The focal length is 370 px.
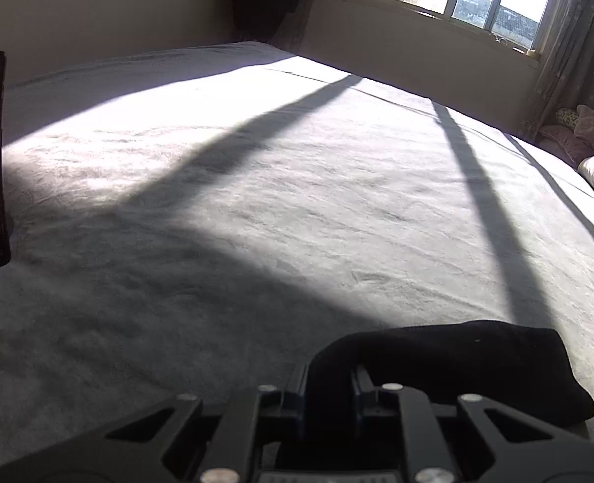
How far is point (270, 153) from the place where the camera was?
0.445 metres

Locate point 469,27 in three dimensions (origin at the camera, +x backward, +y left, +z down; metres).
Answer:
(-2.000, -1.116, -1.501)

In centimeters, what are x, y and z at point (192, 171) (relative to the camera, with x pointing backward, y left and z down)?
(-36.4, 10.7, -7.3)

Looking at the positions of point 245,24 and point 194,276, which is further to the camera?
point 245,24

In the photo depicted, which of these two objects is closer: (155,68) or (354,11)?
(155,68)

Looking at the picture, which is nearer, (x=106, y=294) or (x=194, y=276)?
(x=106, y=294)

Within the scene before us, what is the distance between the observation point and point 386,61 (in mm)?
2263

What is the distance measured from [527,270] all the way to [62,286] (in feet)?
1.428

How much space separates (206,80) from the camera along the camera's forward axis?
77.1 cm

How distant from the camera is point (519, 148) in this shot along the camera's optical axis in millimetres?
1079

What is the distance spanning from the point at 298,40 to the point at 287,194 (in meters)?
2.422

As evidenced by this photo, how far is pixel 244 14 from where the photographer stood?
1952 mm

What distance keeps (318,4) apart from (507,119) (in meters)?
1.529

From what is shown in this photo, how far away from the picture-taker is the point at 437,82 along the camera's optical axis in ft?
7.231

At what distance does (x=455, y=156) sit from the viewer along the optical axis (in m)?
0.680

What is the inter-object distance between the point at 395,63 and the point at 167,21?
148.0cm

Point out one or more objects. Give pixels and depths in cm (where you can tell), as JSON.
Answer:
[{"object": "bed", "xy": [242, 194], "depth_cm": 34.3}, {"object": "black garment", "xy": [468, 360]}]

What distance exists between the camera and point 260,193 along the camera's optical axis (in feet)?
1.152
